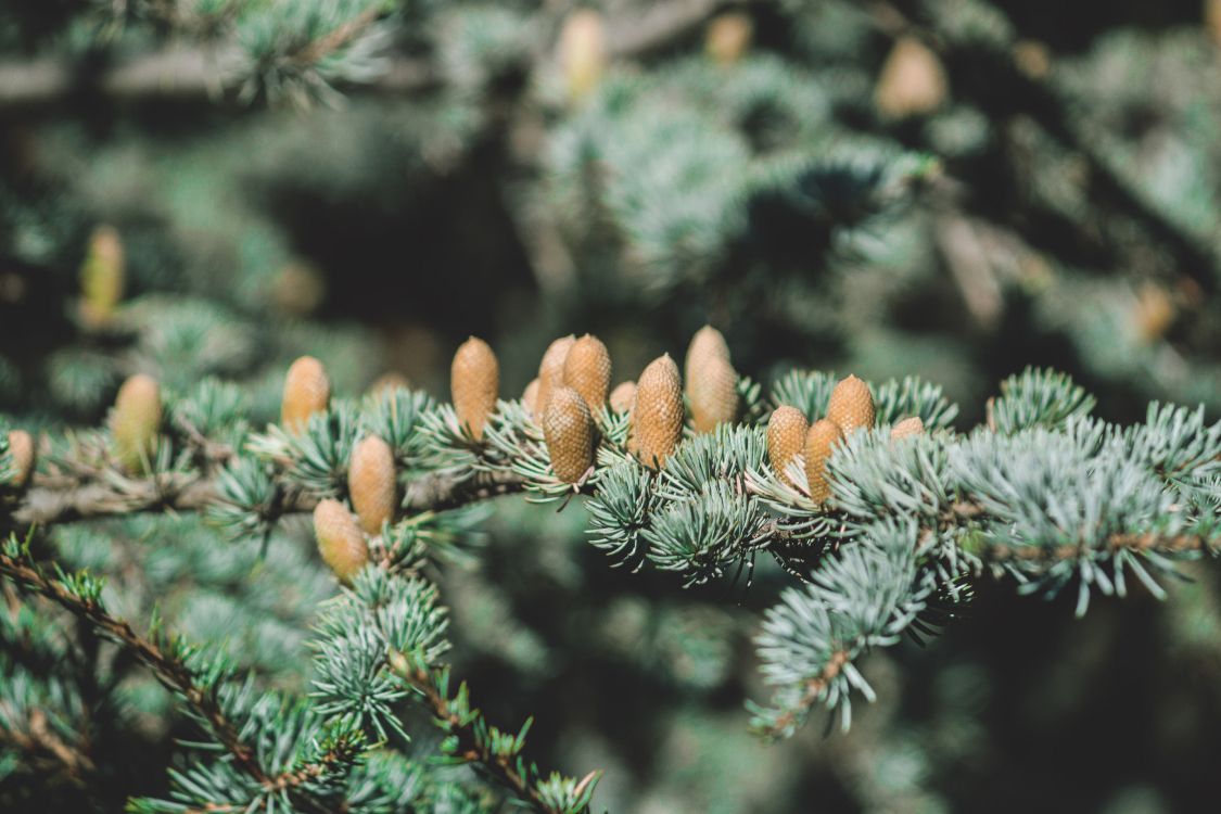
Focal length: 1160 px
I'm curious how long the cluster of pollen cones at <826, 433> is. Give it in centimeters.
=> approx. 5.0 centimetres
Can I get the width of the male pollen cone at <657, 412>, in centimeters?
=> approx. 1.7 centimetres
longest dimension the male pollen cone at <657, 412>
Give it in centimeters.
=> approx. 3.9 centimetres
